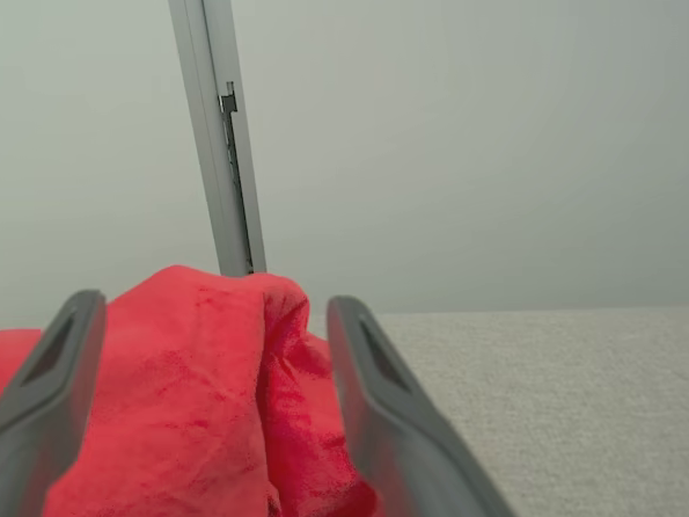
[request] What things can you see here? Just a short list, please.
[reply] Red cloth, gripper fingers, grey surface, pale panels, metal strip
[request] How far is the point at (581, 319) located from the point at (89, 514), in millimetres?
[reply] 354
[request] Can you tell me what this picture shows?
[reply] A bunched-up piece of red cloth sits between two grey gripper fingers, with a light grey textured surface and a pale wall or panel behind it.
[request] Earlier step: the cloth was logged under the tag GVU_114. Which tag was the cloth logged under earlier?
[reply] GVU_114
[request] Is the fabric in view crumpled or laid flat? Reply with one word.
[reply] Crumpled
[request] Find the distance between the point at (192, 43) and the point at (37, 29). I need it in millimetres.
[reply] 190
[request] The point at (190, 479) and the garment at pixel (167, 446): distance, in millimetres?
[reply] 12
